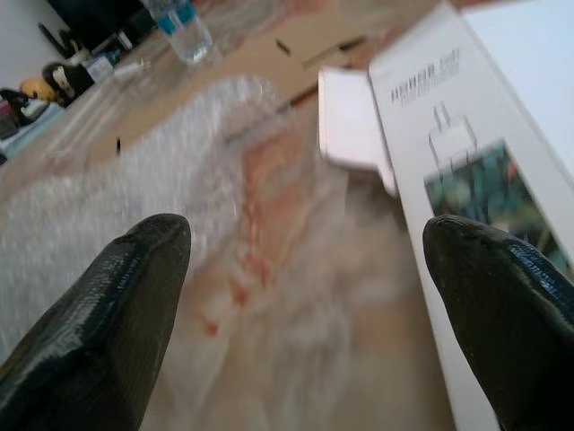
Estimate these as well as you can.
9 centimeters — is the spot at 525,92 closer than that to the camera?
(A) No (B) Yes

(A)

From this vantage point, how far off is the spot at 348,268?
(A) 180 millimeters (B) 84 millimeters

(A)

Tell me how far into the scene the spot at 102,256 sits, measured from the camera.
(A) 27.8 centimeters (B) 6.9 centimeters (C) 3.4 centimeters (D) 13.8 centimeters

(B)

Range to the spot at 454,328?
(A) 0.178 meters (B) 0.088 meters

(B)

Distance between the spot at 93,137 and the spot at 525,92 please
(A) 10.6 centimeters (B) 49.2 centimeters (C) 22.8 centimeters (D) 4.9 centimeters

(B)

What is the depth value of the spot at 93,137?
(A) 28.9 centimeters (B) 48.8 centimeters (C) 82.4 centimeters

(B)

